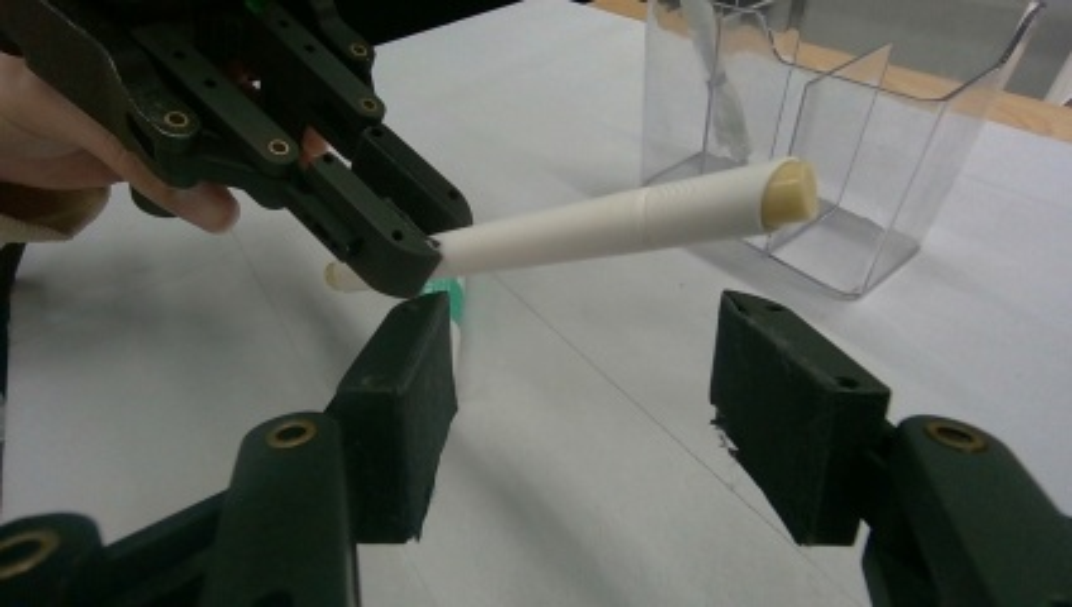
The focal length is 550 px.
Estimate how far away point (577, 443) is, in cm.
19.0
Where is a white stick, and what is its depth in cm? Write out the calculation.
Pixel: (608, 228)
Endpoints: (441, 262), (812, 188)
Apparent size = √((812 − 441)² + (262 − 188)²) = 378 px
Physical size ≈ 8.6 cm
Depth = focal length × physical size ÷ apparent size = 550 × 8.6 ÷ 378 = 12.5 cm
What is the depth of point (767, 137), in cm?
22.1
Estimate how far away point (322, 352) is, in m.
0.233
